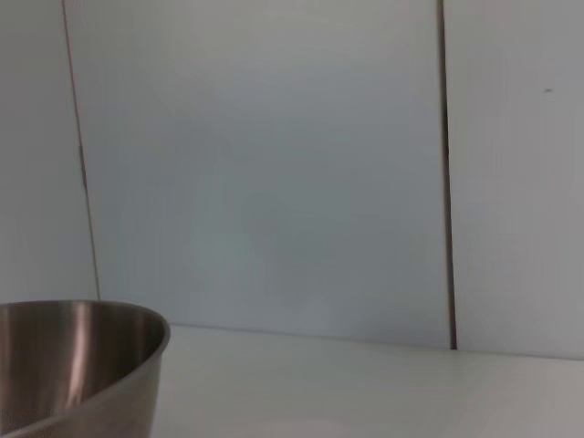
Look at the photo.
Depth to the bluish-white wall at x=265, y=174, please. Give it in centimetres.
51.2 centimetres.
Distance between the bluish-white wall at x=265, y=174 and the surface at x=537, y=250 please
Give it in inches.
9.4 inches.
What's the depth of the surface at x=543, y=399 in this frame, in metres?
0.370 metres.
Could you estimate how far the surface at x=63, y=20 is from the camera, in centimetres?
59.0 centimetres.
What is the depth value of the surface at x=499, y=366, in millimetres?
428 millimetres.
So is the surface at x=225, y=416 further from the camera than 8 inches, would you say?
Yes.
